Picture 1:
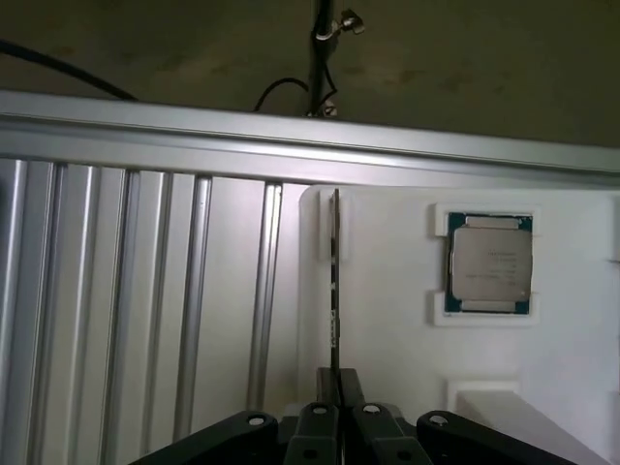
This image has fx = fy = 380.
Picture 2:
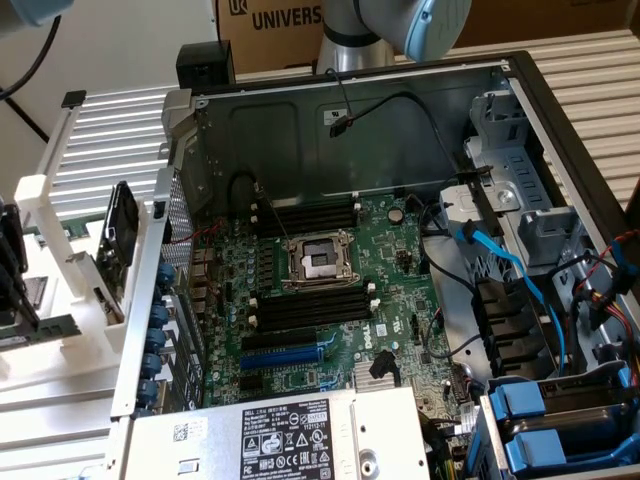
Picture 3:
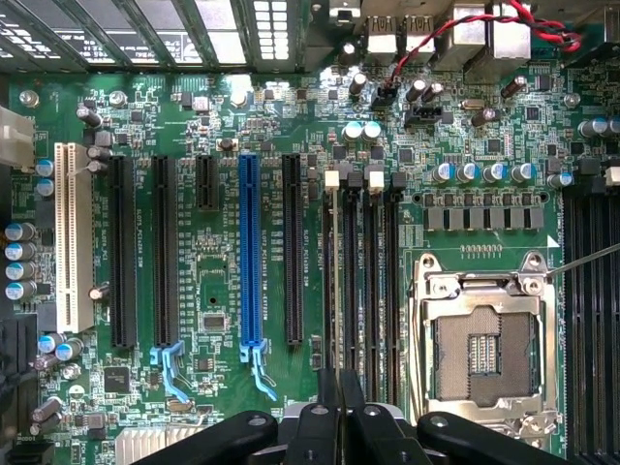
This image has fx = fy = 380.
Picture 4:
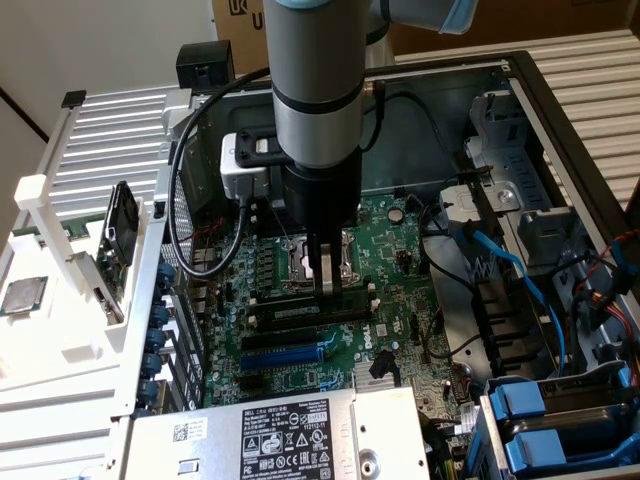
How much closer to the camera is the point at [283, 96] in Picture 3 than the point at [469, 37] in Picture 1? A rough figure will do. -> 931 mm
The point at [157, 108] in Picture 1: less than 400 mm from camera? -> Yes
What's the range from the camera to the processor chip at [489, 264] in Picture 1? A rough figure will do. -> 199 mm
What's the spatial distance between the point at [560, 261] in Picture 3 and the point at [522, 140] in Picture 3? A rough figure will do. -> 65 mm
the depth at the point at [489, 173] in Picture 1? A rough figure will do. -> 222 mm
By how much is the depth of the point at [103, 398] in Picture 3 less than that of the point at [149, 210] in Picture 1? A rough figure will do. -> 32 mm
